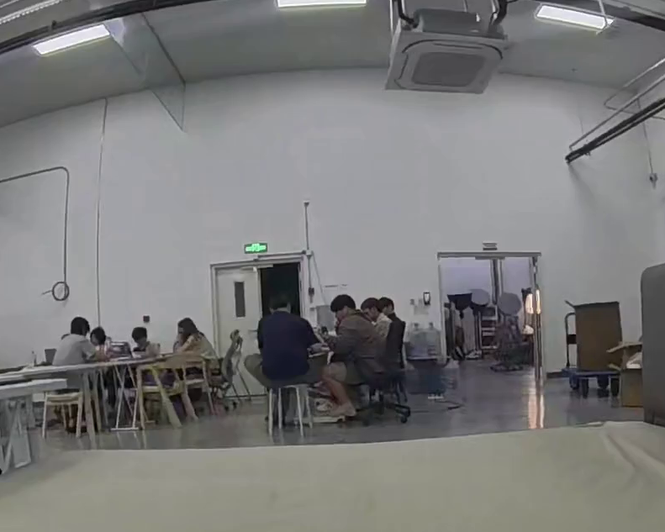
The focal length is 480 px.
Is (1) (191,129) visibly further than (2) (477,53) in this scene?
Yes

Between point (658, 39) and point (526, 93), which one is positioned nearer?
point (658, 39)

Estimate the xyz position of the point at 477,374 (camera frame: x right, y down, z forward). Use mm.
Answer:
(2339, 1699, 7303)

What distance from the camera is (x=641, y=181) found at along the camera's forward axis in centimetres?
765.1

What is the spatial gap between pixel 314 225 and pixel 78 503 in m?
6.737

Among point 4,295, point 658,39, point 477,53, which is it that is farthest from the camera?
point 4,295

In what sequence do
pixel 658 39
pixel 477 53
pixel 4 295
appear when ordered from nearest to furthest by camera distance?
pixel 477 53 → pixel 658 39 → pixel 4 295

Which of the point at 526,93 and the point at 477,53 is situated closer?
the point at 477,53

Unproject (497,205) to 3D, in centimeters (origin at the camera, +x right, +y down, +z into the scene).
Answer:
(265.7, -106.7, 758.2)

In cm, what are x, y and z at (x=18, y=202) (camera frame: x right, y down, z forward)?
(-560.3, -142.5, 756.0)

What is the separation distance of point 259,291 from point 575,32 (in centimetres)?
636.8

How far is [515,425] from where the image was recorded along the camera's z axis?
381.5 centimetres

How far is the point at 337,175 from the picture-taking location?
7.640 m

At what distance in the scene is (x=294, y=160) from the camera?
767.2cm

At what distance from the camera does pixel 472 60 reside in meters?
4.197

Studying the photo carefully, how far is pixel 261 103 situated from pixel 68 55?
10.596 ft

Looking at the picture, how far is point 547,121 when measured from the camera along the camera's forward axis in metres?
7.806

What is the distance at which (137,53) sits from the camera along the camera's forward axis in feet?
19.363

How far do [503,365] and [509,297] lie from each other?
3.759ft

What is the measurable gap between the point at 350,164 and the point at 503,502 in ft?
23.673

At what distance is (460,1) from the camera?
584.0 centimetres

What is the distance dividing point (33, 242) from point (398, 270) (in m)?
6.257

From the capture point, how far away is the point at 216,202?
7.555 meters
